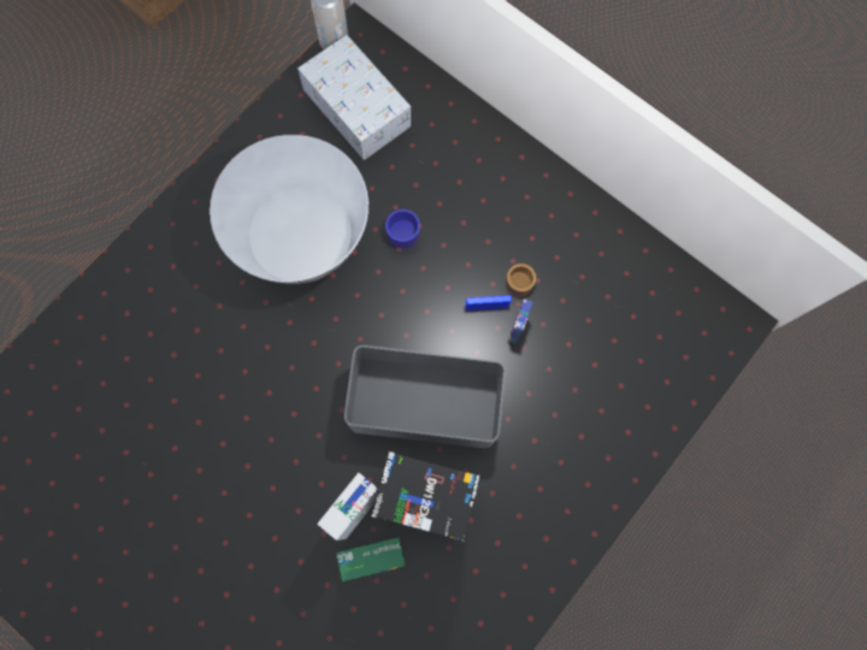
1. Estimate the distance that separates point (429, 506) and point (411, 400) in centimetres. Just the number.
26.5
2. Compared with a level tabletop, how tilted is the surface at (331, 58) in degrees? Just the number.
0
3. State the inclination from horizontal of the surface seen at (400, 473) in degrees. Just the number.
0
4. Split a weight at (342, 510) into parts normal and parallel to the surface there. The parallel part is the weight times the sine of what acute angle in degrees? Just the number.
0
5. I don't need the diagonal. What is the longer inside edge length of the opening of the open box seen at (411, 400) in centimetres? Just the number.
22.6
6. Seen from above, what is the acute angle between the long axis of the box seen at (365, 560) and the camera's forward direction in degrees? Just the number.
73
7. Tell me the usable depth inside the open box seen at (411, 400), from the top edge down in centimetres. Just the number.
9.4
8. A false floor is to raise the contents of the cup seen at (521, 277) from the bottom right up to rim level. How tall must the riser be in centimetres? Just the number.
2.9
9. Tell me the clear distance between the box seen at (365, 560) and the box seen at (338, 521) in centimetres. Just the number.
1.7
